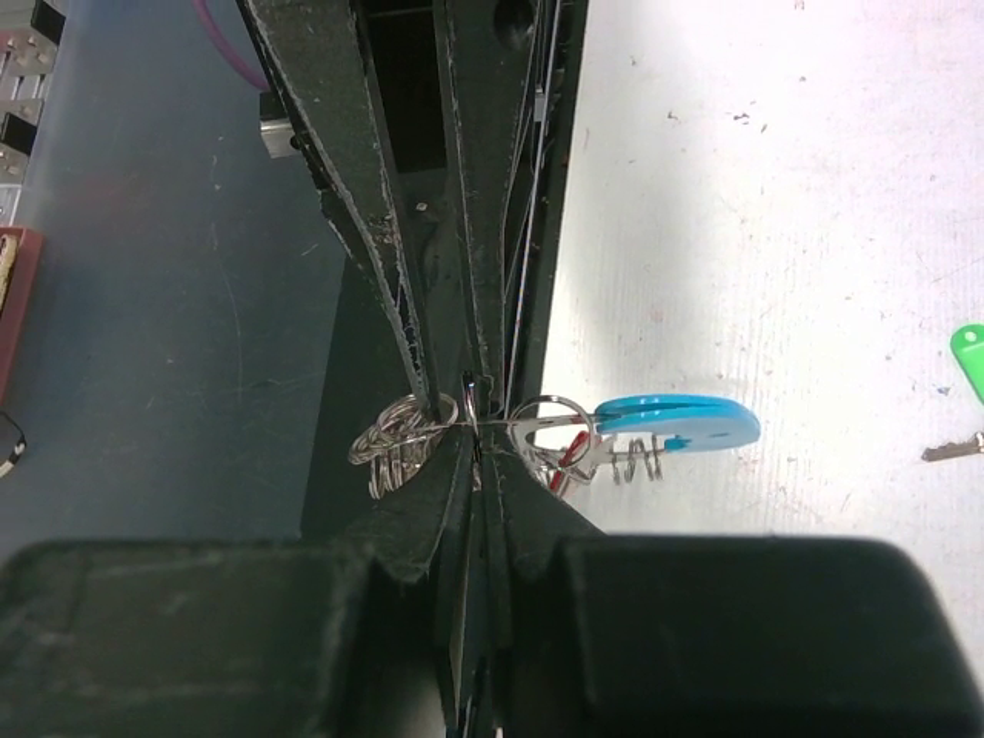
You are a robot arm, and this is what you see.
Please estimate how far the green tag at x=969, y=339 lies ahead of the gripper tips along its pointing axis. Report lengths in centimeters. Leave out the unit. -> 13.7
how much distance between gripper fingers and the small silver key at x=972, y=446
Report lengths in centimeters. Leave out the unit. -> 30.5
I need to center on the green tag at x=969, y=339. Shift left or right? -> right
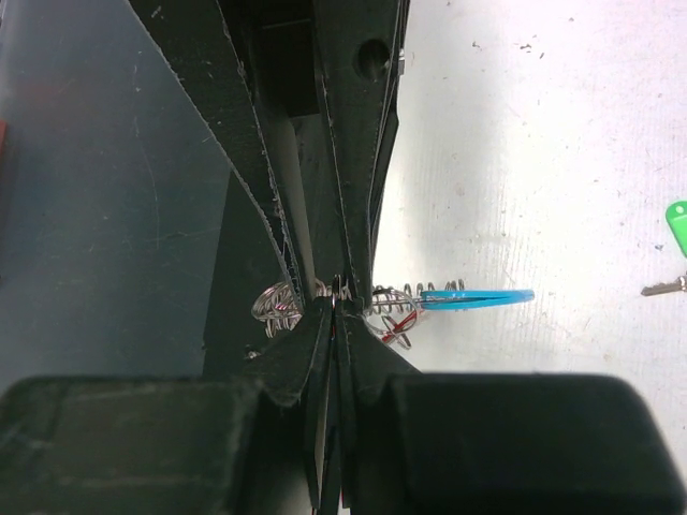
Please estimate how far the green tag at x=676, y=215 lies ahead of the gripper tips along its pointing axis. Report lengths in centimeters. Leave out the unit. -> 15.0
how much distance between gripper fingers and the small silver key at x=678, y=284
Report lengths in centimeters. Leave out the unit. -> 30.8
I need to center on the green tag at x=676, y=215. Shift left or right? -> right
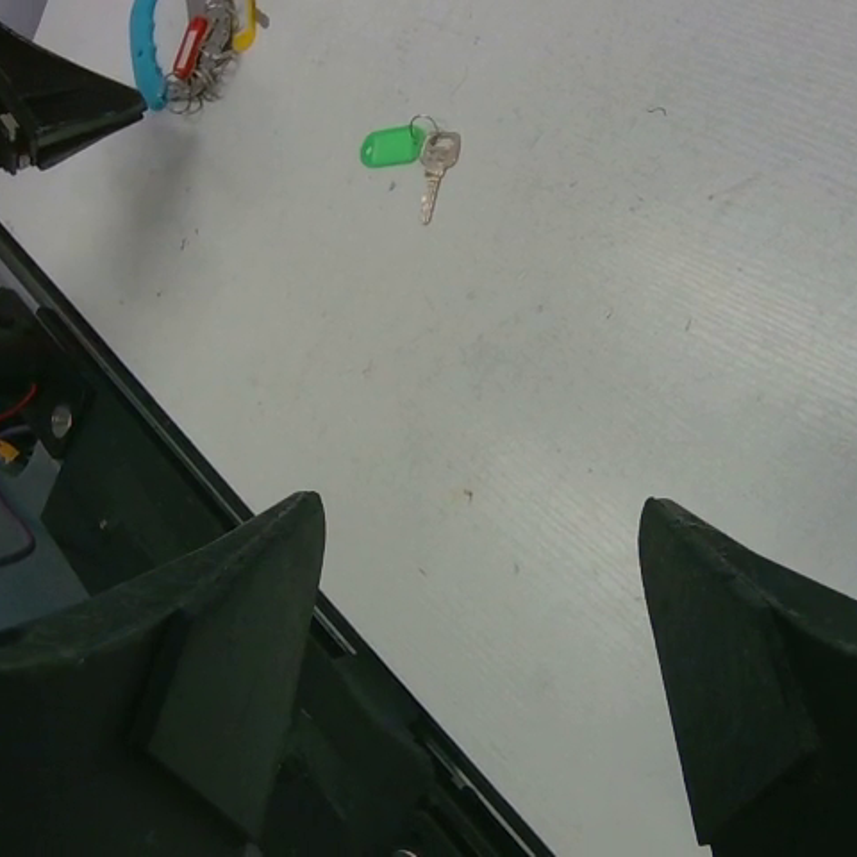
Please estimate how far the small silver key at x=445, y=143 lies ahead of the gripper tips along its pointing axis. Report lengths in centimeters. Leave out the unit. -> 29.7
how much distance between gripper fingers and the green-tagged key at x=388, y=147
Report lengths in centimeters. Leave out the unit. -> 33.3
I need to center on the small silver key at x=445, y=143. Shift left or right? -> left
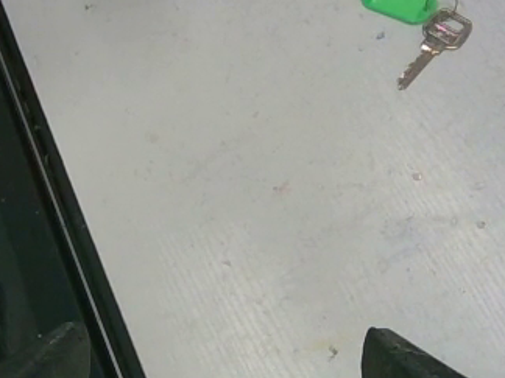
Please estimate how far the green-tagged key at x=412, y=3 lies ahead of the gripper tips along its pointing axis. Report lengths in centimeters. Leave out the unit. -> 26.9
I need to center on the green-tagged key at x=412, y=3. Shift left or right? -> right
